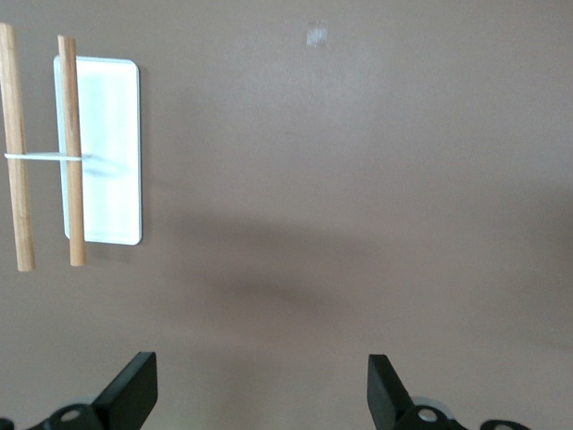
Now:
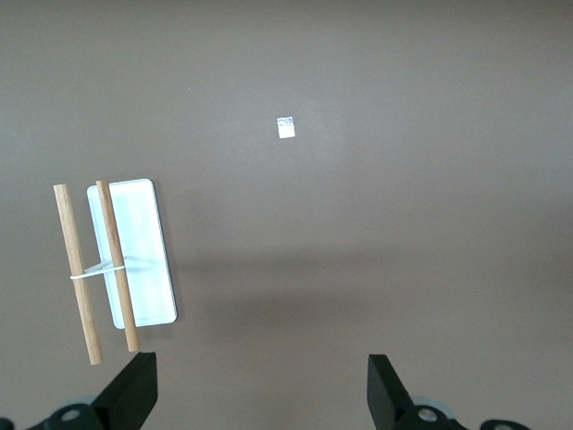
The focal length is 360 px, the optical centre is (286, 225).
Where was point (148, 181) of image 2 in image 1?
[133, 64]
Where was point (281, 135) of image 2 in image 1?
[309, 42]
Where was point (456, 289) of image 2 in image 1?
[470, 275]
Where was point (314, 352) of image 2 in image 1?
[291, 312]
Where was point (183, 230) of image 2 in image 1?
[166, 137]
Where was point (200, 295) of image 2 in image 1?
[172, 219]
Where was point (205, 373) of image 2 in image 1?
[162, 310]
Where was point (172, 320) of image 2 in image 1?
[134, 242]
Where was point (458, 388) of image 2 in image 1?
[442, 384]
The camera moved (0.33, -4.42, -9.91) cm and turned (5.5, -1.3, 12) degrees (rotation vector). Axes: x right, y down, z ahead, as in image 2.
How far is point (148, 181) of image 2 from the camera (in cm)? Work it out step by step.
In image 1: (133, 64)
Lens distortion: small
Corrected for the turn = (133, 64) rotated by (-5.5, 1.3, -12) degrees = (122, 137)
Disparity in y = 137 - 181 = -44 px
Pixels from centre = 137 - 225 = -88 px
Depth = (focal length * move down - pixels from centre * move ahead) / disparity = (360 * (-4.42) - (-88) * (-9.91)) / (-44) = (-1591.2 - 872.08) / (-44) = -2463.28 / (-44) = 56.0 cm
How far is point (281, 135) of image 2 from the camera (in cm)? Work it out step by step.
In image 1: (309, 42)
Lens distortion: small
Corrected for the turn = (309, 42) rotated by (-5.5, 1.3, -12) degrees = (283, 82)
Disparity in y = 82 - 135 = -53 px
Pixels from centre = 82 - 225 = -143 px
Depth = (focal length * move down - pixels from centre * move ahead) / disparity = (360 * (-4.42) - (-143) * (-9.91)) / (-53) = (-1591.2 - 1417.13) / (-53) = -3008.33 / (-53) = 56.8 cm
